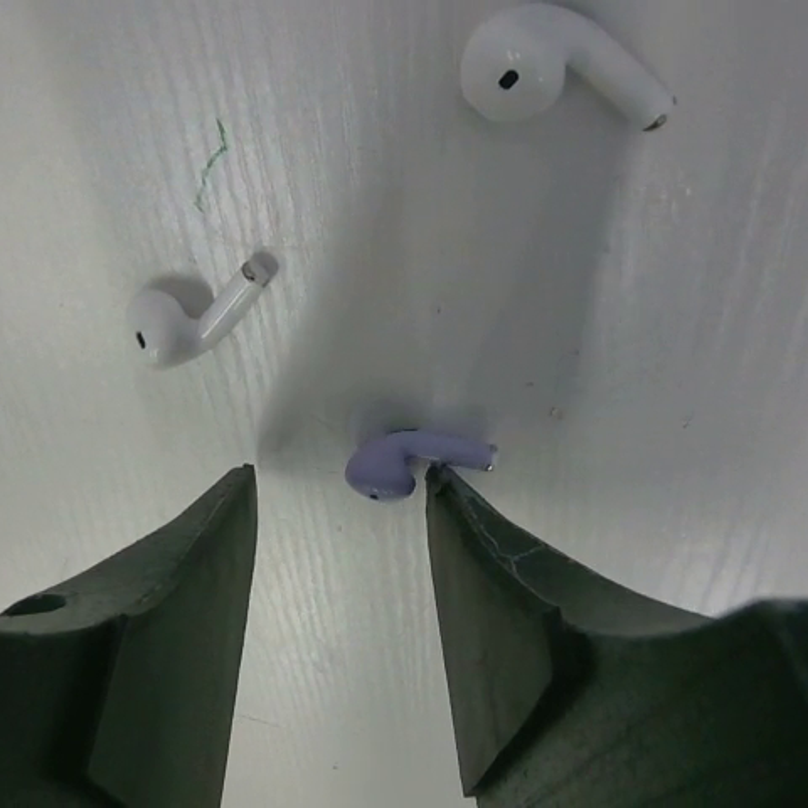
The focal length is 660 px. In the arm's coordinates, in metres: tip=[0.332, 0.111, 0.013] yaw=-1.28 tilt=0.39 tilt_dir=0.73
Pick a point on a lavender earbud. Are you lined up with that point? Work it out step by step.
Lavender earbud: at (377, 470)
Spot straight below the gripper: (343, 474)
Offset right in the picture ≈ 0.008 m
Offset up in the picture ≈ 0.003 m
Picture right, in the arm's axes = (cos(yaw), sin(yaw)) = (cos(-1.28), sin(-1.28)) = (0.287, -0.958)
Picture up, in the arm's axes = (-sin(yaw), cos(yaw)) = (0.958, 0.287)
Move = offset right × picture right + offset up × picture up = 0.008 × (0.287, -0.958) + 0.003 × (0.958, 0.287) = (0.005, -0.007) m
New position = tip + move = (0.332, 0.111) + (0.005, -0.007) = (0.337, 0.104) m
Distance to move = √(0.005² + (-0.007)²) = 0.009 m
Lined up (within 0.02 m)? 0.009 < 0.02, so yes
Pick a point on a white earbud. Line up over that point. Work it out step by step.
White earbud: at (515, 58)
Spot straight below the gripper: (343, 474)
Offset right in the picture ≈ 0.028 m
Offset up in the picture ≈ 0.086 m
Picture right, in the arm's axes = (cos(yaw), sin(yaw)) = (cos(-1.28), sin(-1.28)) = (0.287, -0.958)
Picture up, in the arm's axes = (-sin(yaw), cos(yaw)) = (0.958, 0.287)
Move = offset right × picture right + offset up × picture up = 0.028 × (0.287, -0.958) + 0.086 × (0.958, 0.287) = (0.090, -0.002) m
New position = tip + move = (0.332, 0.111) + (0.090, -0.002) = (0.422, 0.109) m
Distance to move = √(0.090² + (-0.002)²) = 0.090 m
Lined up before moving (within 0.02 m)? 0.090 ≥ 0.02, so no
